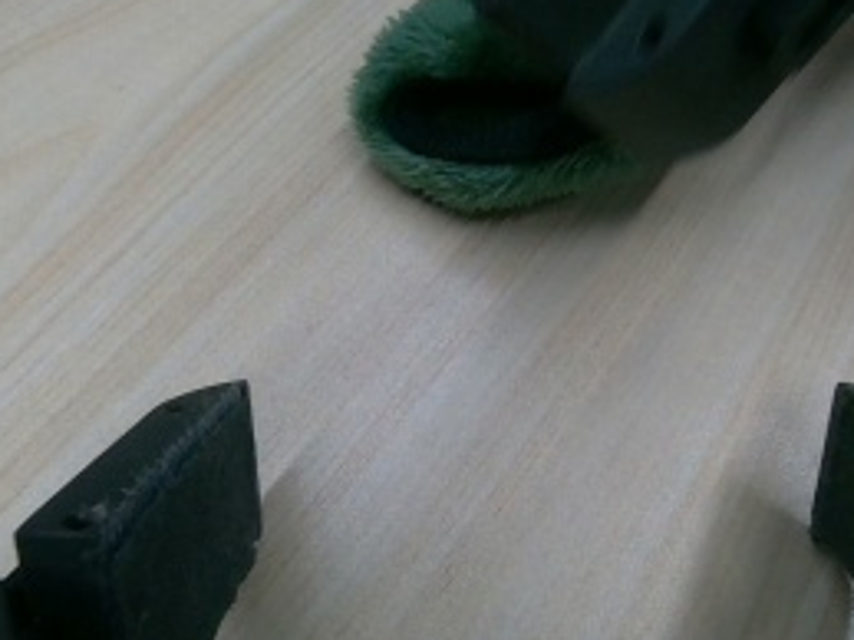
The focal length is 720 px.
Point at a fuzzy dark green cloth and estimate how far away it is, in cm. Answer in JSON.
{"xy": [466, 130], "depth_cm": 12.4}
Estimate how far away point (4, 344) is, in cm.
11.8
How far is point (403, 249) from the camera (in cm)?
12.7
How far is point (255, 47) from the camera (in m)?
0.15
